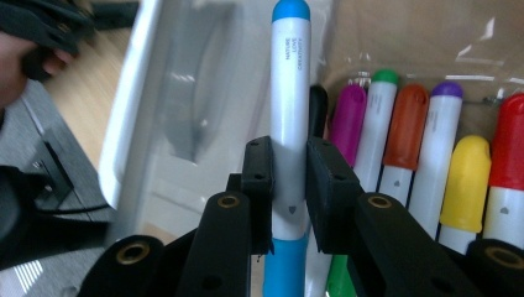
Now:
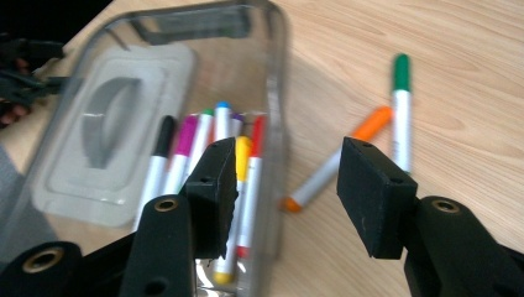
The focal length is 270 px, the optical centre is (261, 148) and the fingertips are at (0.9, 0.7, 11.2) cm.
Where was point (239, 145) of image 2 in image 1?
[469, 155]
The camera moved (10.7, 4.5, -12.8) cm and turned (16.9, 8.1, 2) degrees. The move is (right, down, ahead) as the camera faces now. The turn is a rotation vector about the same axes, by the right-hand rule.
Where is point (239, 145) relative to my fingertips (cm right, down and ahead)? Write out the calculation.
In image 1: (469, 155)
Lens distortion: small
Without the rotation = (469, 155) rotated by (-16.9, -8.1, -2) degrees = (423, 227)
Disparity in x = 423 - 239 = 184 px
Pixels from centre = 423 - 261 = 162 px
Depth = (focal length × move right - pixels from centre × move ahead) / disparity = (270 × 10.7 - 162 × (-12.8)) / 184 = (2889 - (-2073.6)) / 184 = 4962.6 / 184 = 27.0 cm
Right of the camera = (x - centre x) × depth / focal length = (239 - 261) × 27.0 / 270 = -2.2 cm
Down from the camera = (y - centre y) × depth / focal length = (145 - 148) × 27.0 / 270 = -0.3 cm
From the fingertips = (right, down, depth) - fingertips = (-2.2, -0.3, 27.0) - (0.9, 0.7, 11.2) = (-3.1, -1.0, 15.8) cm
Would the fingertips close on that exact spot? no
